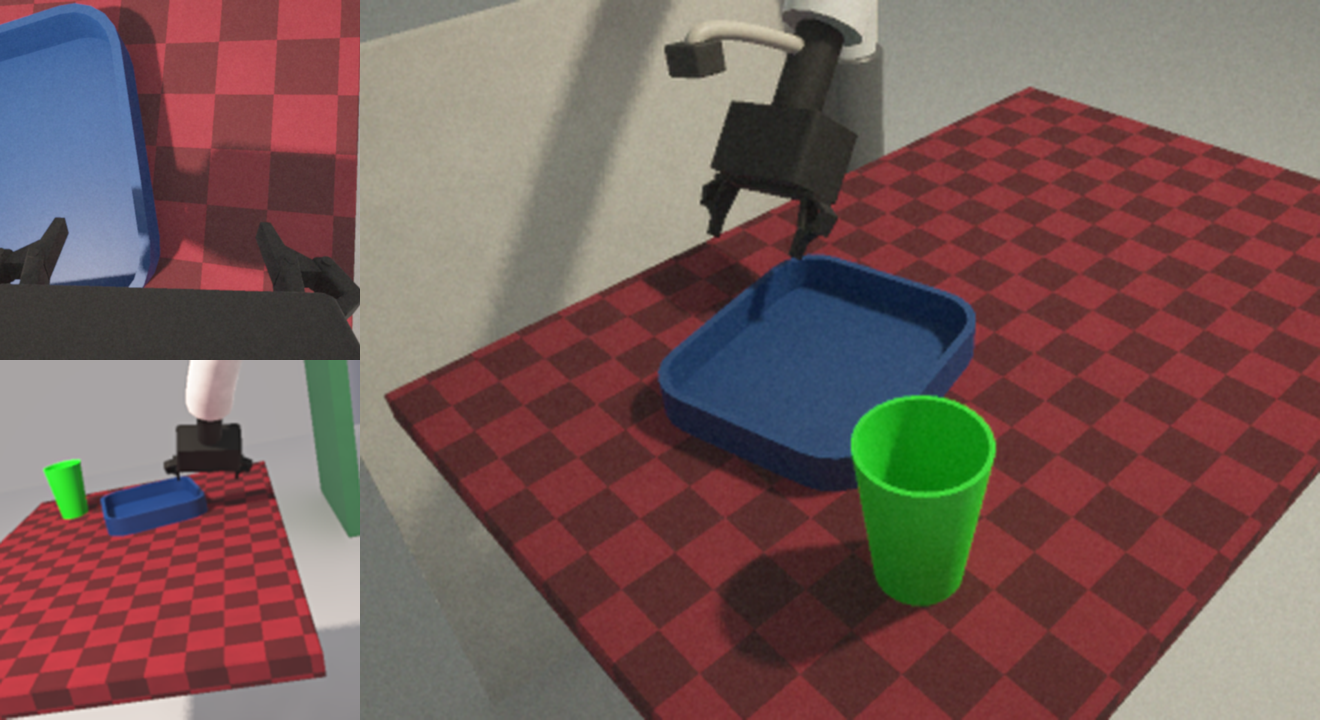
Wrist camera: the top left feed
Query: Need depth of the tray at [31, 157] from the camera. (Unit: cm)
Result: 20.9 cm
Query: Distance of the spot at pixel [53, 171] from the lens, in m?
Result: 0.206 m
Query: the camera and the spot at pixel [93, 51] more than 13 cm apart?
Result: yes
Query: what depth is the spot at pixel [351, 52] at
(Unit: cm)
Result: 19.3 cm
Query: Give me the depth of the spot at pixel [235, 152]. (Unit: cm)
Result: 19.5 cm
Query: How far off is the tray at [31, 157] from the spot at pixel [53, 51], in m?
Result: 0.089 m
